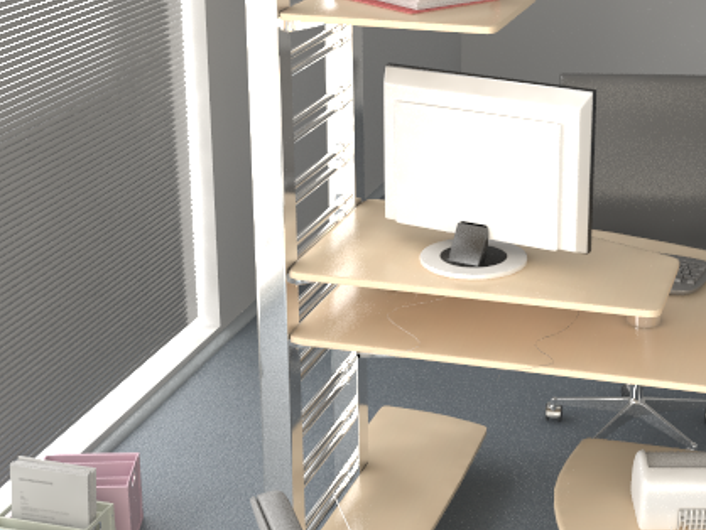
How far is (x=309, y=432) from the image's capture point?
459 cm

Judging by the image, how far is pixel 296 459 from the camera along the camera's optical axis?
3580 millimetres

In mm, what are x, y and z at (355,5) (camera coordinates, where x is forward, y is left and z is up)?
(3237, -5, 562)

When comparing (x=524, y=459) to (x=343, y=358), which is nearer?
(x=343, y=358)

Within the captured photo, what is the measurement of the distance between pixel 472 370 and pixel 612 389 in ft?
1.55

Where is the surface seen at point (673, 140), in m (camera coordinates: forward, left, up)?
(4.40, -0.96, 0.37)

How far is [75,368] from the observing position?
4458 millimetres

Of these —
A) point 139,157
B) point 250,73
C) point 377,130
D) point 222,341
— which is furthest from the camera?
point 377,130

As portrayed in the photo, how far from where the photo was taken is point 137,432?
4.62 metres

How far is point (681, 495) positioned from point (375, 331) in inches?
31.1

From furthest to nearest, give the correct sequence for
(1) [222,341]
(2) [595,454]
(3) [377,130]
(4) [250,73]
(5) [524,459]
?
(3) [377,130] > (1) [222,341] > (5) [524,459] > (2) [595,454] > (4) [250,73]

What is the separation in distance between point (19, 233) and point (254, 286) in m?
1.51

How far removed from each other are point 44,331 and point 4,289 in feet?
0.84

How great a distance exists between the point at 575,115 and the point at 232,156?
2.19 metres

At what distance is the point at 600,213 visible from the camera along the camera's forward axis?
4452 mm

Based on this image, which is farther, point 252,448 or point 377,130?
point 377,130

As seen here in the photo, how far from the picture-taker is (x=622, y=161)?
4.42 m

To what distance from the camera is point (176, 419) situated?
4.70m

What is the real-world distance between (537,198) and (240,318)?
7.43ft

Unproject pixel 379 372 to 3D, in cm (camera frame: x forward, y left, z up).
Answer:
(498, -9, -35)

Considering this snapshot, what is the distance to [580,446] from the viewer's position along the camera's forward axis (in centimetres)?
386

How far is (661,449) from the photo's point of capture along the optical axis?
383 centimetres

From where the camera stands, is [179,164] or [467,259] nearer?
[467,259]
